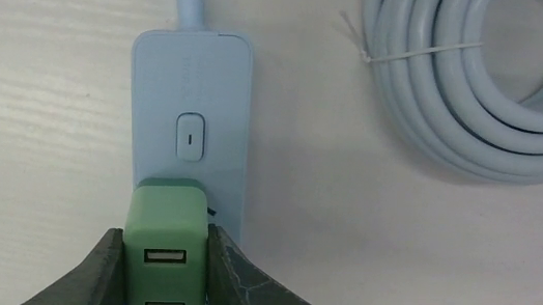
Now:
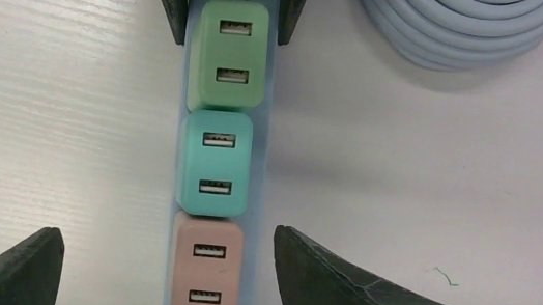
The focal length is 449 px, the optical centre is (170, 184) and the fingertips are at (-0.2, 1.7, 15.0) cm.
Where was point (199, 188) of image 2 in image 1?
out of view
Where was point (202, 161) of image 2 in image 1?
out of view
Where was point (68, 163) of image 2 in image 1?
[34, 274]
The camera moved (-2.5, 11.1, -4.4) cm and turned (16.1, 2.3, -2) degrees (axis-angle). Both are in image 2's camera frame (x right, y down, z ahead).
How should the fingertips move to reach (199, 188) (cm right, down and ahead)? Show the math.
Same point in image 1: out of view, so can't triangulate
Estimated depth ≈ 17.2 cm
Right of the camera = (x − centre x) × depth ÷ focal length = (199 − 170) × 17.2 ÷ 449 = 1.1 cm
Down from the camera = (y − centre y) × depth ÷ focal length = (188 − 184) × 17.2 ÷ 449 = 0.2 cm
From the fingertips = (right, down, depth) − fingertips = (1.1, 0.2, 17.2) − (-0.2, 1.7, 15.0) = (1.3, -1.5, 2.2) cm
Would closing now pinch that exact spot? no
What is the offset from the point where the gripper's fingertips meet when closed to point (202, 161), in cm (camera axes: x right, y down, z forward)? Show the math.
Same point in image 1: out of view, so can't triangulate
Estimated depth ≈ 16.9 cm
Right of the camera = (x − centre x) × depth ÷ focal length = (202 − 170) × 16.9 ÷ 449 = 1.2 cm
Down from the camera = (y − centre y) × depth ÷ focal length = (161 − 184) × 16.9 ÷ 449 = -0.9 cm
From the fingertips = (right, down, depth) − fingertips = (1.2, -0.9, 16.9) − (-0.2, 1.7, 15.0) = (1.4, -2.6, 1.9) cm
Would closing now pinch that exact spot? no
